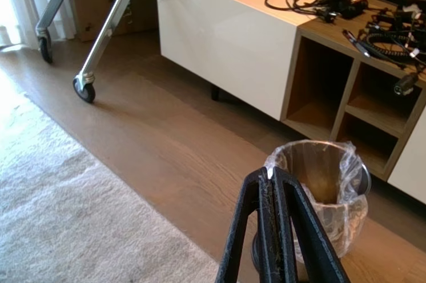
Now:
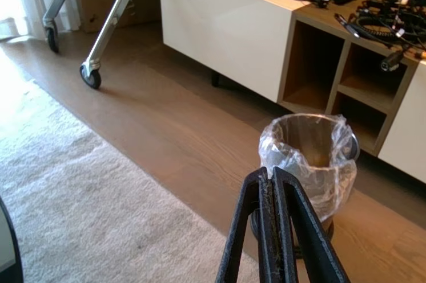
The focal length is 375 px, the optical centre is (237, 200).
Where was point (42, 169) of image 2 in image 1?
[30, 192]
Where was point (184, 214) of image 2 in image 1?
[180, 243]
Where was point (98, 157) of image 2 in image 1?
[90, 179]
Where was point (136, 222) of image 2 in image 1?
[129, 253]
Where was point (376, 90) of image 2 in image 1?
[387, 111]
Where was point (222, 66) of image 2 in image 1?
[223, 81]
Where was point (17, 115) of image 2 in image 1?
[6, 131]
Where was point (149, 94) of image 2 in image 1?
[145, 108]
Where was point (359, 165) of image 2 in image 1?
[366, 188]
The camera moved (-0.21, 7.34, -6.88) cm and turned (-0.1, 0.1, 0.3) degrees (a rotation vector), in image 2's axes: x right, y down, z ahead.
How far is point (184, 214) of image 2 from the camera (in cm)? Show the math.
Match in image 1: (180, 243)
Lens distortion: small
Corrected for the turn = (180, 243) rotated by (0.1, -0.1, -0.3) degrees = (180, 243)
Parallax in y = 243 - 214 = 29 px
Pixels from centre = 243 - 200 = 43 px
Depth = (focal length * move down - pixels from centre * move ahead) / parallax = (375 * 7.34 - 43 * (-6.88)) / 29 = (2752.5 - (-295.84)) / 29 = 3048.34 / 29 = 105.1 cm
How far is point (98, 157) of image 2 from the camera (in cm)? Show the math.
Match in image 1: (90, 179)
Lens distortion: small
Corrected for the turn = (90, 179) rotated by (0.1, -0.1, -0.3) degrees = (89, 179)
Parallax in y = 179 - 157 = 22 px
Pixels from centre = 179 - 200 = -21 px
Depth = (focal length * move down - pixels from centre * move ahead) / parallax = (375 * 7.34 - (-21) * (-6.88)) / 22 = (2752.5 - 144.48) / 22 = 2608.02 / 22 = 118.5 cm
